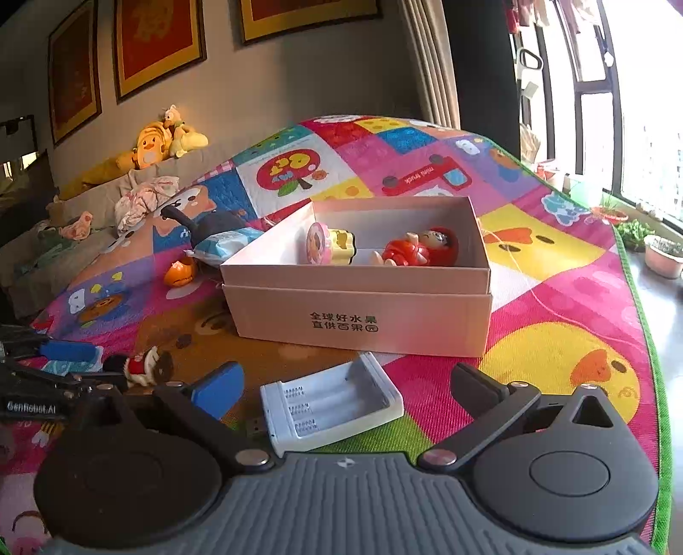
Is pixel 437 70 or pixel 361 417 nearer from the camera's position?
pixel 361 417

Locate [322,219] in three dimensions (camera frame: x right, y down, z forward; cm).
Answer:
(-2.9, -8.6, 39.2)

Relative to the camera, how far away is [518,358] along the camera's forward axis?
7.75 inches

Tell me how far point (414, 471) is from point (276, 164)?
2.114 ft

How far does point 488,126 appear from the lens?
1004 millimetres

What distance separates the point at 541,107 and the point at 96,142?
4291 millimetres

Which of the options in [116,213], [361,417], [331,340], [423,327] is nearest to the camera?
[361,417]

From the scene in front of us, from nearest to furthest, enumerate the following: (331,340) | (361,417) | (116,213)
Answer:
(361,417)
(331,340)
(116,213)

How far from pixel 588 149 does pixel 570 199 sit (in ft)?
9.48

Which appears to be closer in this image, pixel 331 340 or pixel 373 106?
pixel 331 340

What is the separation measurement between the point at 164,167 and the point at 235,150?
16.57 inches

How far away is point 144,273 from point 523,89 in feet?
5.65

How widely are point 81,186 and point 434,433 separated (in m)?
2.27

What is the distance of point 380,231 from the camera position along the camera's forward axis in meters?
0.38

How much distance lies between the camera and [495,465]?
0.05 m

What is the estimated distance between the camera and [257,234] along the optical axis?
1.284ft

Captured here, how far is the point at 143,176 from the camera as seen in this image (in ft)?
4.44

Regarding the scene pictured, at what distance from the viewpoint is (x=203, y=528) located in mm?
35

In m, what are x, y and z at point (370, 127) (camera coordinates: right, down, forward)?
(0.055, -0.355, 0.641)

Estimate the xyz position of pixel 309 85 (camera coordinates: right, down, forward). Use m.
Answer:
(-0.170, -0.953, 1.276)

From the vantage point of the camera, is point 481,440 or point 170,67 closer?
point 481,440

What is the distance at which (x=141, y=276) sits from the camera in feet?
1.40

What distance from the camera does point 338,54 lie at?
1.19 metres
